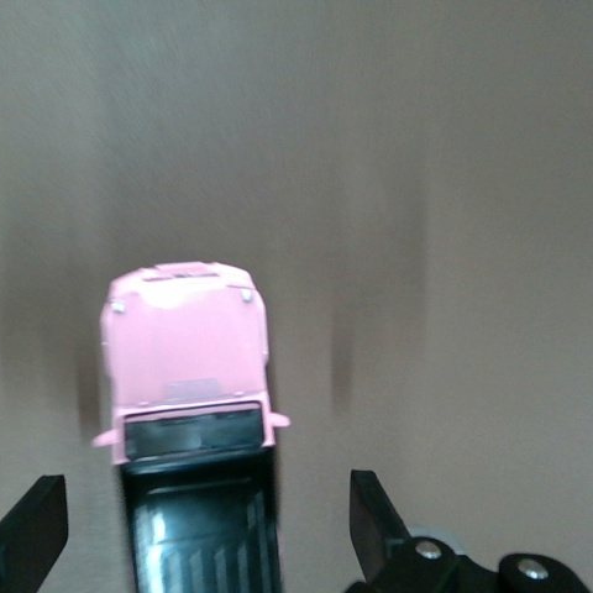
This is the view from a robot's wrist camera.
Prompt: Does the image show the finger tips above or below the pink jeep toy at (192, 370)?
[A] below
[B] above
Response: A

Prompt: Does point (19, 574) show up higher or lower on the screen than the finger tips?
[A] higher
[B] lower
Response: B

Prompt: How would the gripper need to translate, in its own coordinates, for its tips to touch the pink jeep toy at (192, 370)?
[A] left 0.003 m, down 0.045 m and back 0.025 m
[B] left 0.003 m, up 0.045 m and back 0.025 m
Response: B

